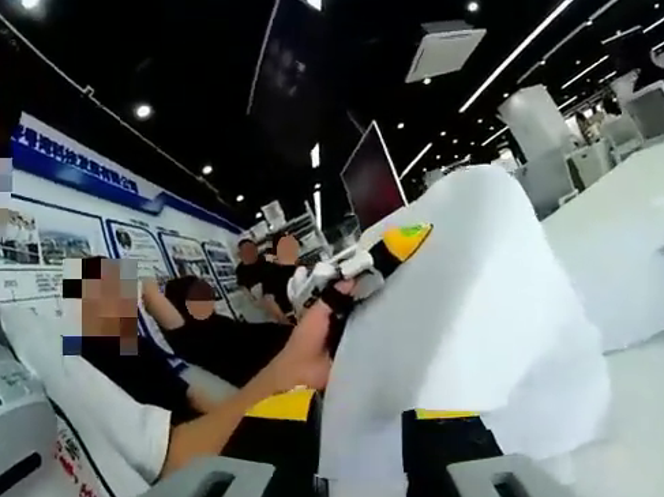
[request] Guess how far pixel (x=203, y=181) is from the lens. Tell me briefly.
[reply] 4.00 m, roughly.
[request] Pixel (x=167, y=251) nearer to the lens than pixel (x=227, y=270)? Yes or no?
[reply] Yes
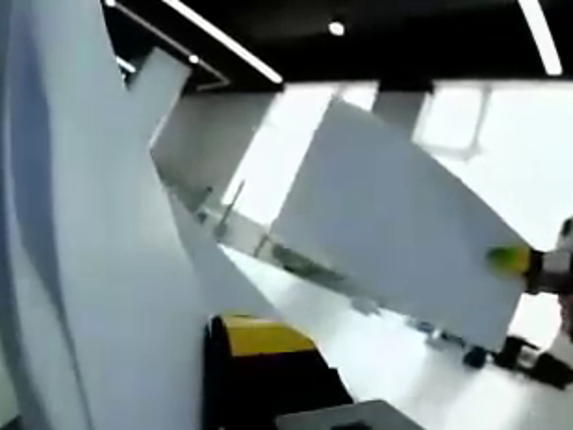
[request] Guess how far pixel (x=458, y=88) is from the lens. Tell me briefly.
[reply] 3.09 m, roughly.
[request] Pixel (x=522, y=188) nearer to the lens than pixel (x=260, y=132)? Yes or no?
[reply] Yes
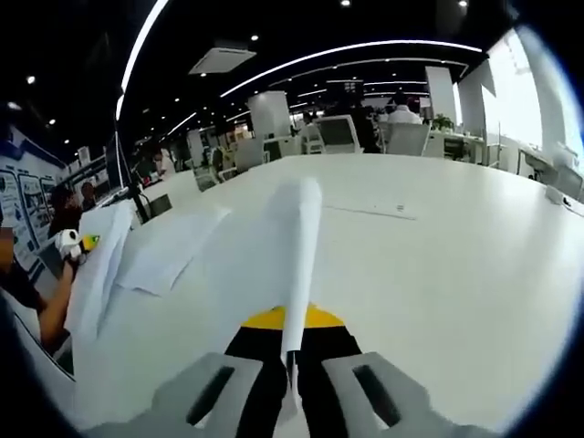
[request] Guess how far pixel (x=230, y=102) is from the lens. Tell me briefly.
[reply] 5.24 m, roughly.
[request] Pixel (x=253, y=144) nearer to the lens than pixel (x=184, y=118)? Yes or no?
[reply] Yes
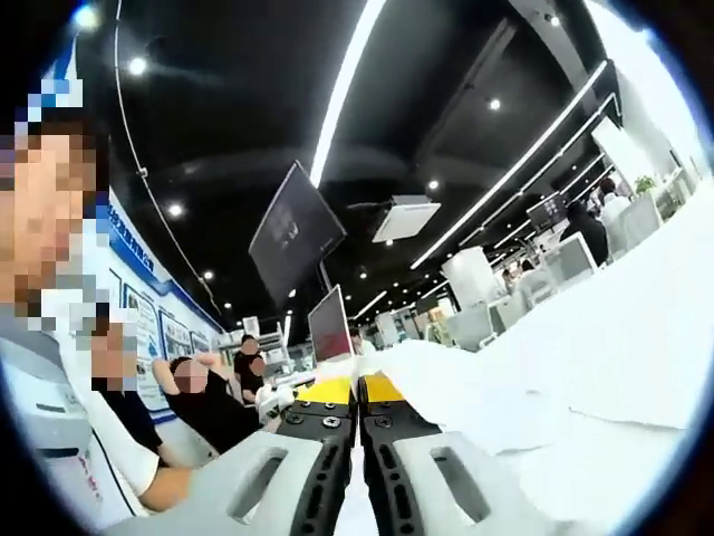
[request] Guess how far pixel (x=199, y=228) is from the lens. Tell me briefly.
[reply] 2.61 m, roughly.
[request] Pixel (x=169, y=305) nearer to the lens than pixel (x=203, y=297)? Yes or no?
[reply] Yes
